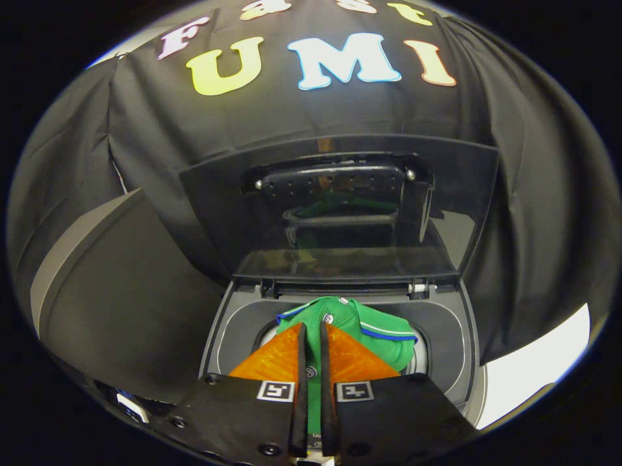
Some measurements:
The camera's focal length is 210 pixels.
Looking at the lid @ 345,207 and pixel 167,224, the camera sits closer to the lid @ 345,207.
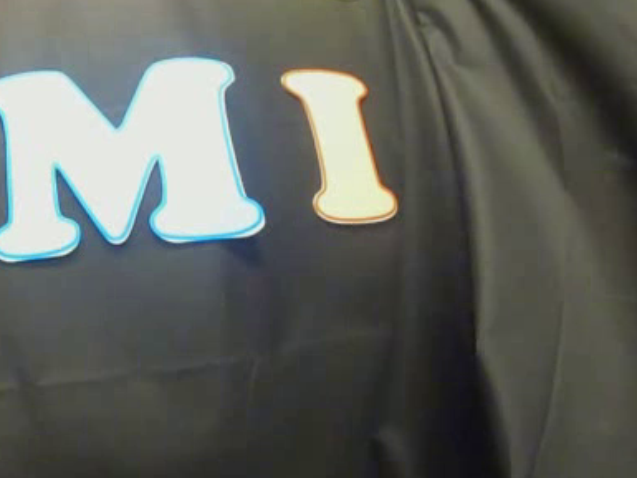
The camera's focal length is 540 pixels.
Looking at pixel 258,230 and pixel 40,329, the camera sits closer to pixel 40,329.
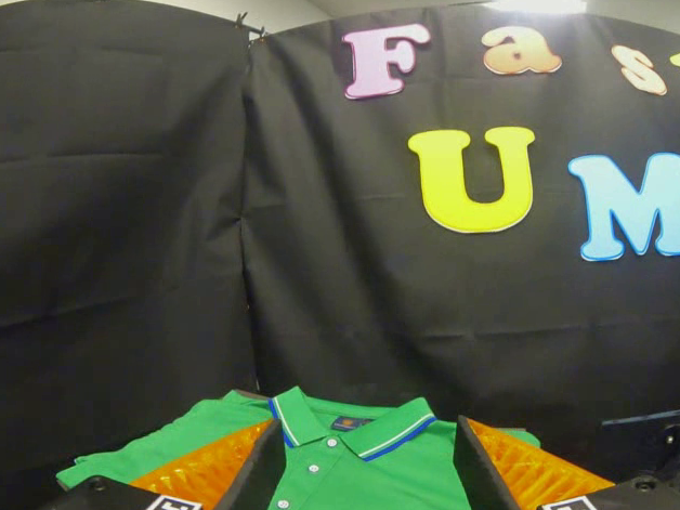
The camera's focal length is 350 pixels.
Looking at pixel 85,382 and the black cloth wall @ 110,239, the camera sits closer to pixel 85,382.
